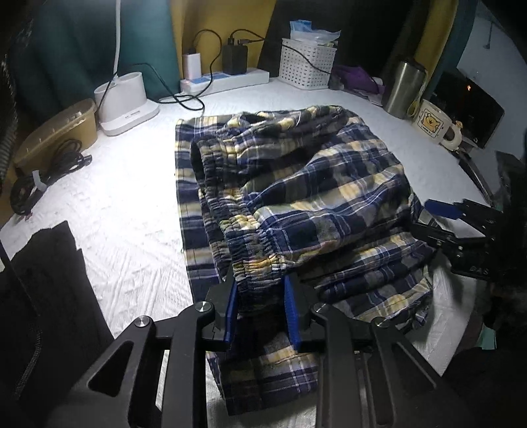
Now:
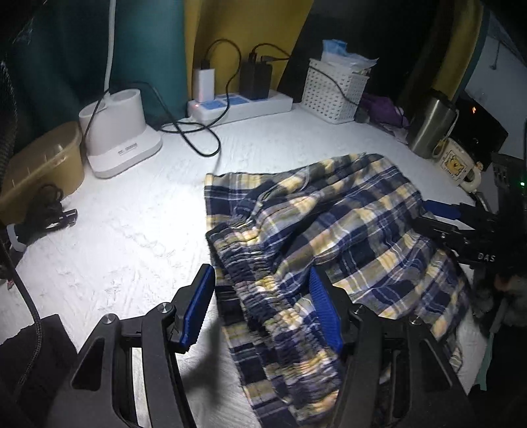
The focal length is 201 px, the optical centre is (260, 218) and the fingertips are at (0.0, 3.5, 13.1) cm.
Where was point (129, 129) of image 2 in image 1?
[134, 101]
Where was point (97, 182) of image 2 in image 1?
[108, 138]
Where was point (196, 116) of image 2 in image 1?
[186, 90]
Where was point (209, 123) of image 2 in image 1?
[196, 94]
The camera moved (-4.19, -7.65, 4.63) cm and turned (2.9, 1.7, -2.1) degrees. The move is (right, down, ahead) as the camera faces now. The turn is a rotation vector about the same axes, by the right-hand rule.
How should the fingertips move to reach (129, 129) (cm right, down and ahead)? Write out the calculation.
Same point in image 1: (134, 101)
Lens distortion: too large to triangulate
Depth by eye: about 20.8 cm
Right of the camera: about -17.4 cm
Down from the camera: about -11.8 cm
From the fingertips = (right, down, depth) - fingertips = (-17.4, -11.8, 20.8) - (0.0, 3.5, 13.1) = (-17.4, -15.3, 7.7) cm
Between the fingers? no
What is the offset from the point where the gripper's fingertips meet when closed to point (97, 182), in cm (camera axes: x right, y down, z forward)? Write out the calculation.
Same point in image 1: (108, 138)
Lens distortion: too large to triangulate
Depth by eye: about 17.9 cm
Right of the camera: about -19.3 cm
Down from the camera: about -4.3 cm
From the fingertips = (right, down, depth) - fingertips = (-19.3, -4.3, 17.9) - (0.0, 3.5, 13.1) = (-19.3, -7.8, 4.8) cm
Between the fingers? no
